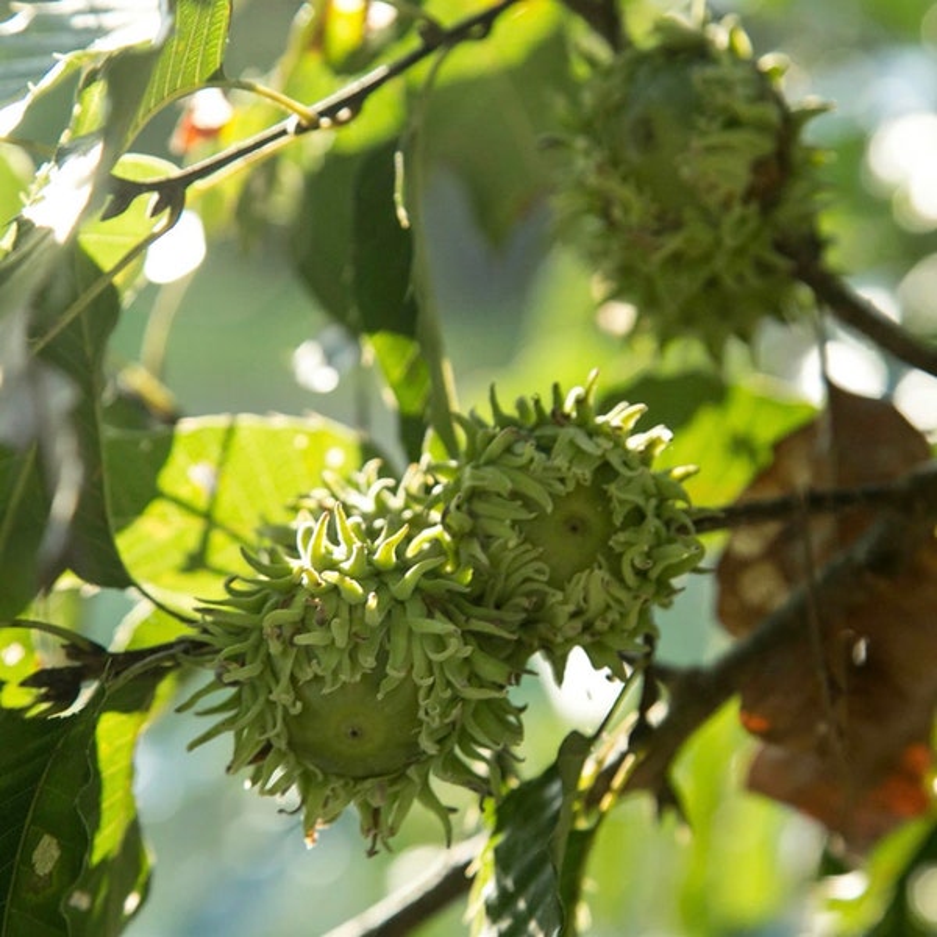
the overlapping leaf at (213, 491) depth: 235 millimeters
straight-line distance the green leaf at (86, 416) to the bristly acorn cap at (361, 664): 37 millimeters
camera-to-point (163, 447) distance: 236 millimeters
